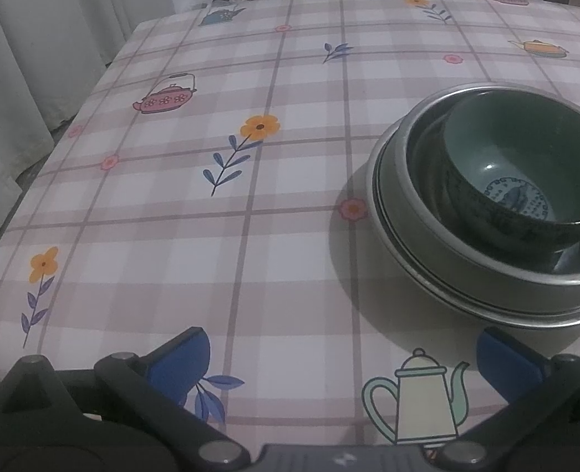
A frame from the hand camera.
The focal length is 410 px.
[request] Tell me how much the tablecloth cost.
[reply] I can't tell its price from the photo.
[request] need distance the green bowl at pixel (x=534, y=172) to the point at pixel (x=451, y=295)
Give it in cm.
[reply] 12.4 centimeters
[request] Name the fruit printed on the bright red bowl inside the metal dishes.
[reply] That bowl is dark green, not red, and no fruit is visible on it.
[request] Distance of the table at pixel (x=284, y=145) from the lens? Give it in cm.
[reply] 33.9 centimeters
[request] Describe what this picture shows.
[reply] A dark green bowl sits inside stacked metal dishes on a checked tablecloth printed with flowers and teapots, with a gripper's blue-padded fingers at the bottom edge.
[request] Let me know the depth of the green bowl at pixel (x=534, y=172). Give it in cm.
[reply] 24.8 centimeters
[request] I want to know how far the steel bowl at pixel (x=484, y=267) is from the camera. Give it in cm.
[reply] 18.1 centimeters
